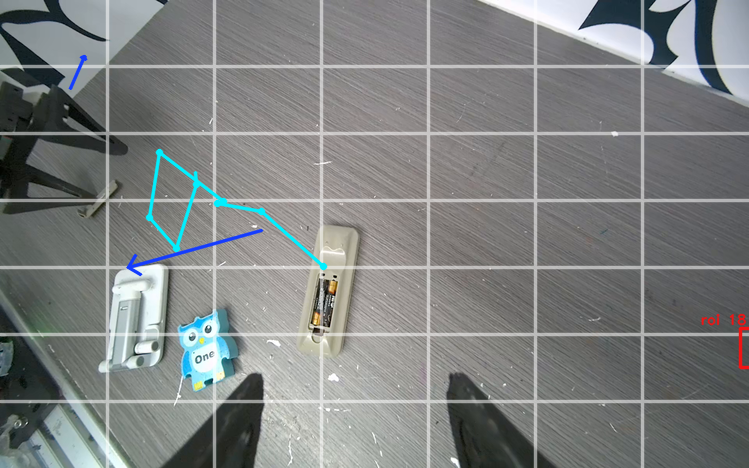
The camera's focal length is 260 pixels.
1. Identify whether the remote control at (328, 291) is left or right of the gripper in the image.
left
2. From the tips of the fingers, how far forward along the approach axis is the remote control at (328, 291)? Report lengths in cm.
16.6 centimeters
